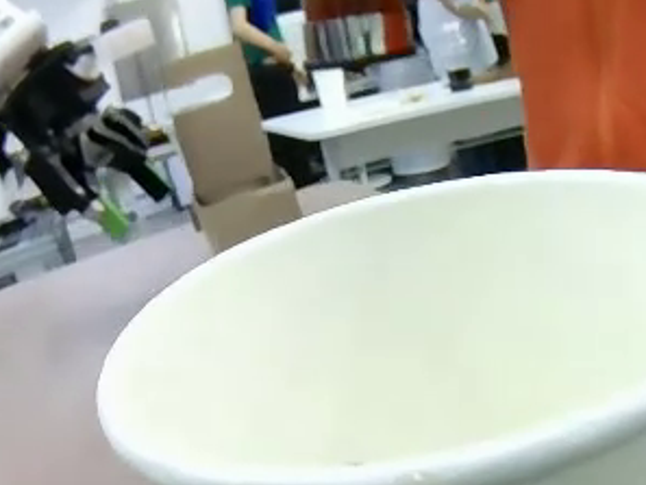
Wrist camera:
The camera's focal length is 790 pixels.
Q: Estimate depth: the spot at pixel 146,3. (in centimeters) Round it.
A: approx. 625 centimeters
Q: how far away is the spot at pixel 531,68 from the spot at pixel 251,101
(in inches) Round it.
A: approx. 11 inches
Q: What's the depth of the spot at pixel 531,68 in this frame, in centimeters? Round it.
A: approx. 61 centimeters
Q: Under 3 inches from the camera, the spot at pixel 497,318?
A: no
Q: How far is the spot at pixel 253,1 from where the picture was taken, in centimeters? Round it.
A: approx. 447 centimeters
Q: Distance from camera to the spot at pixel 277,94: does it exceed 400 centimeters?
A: yes
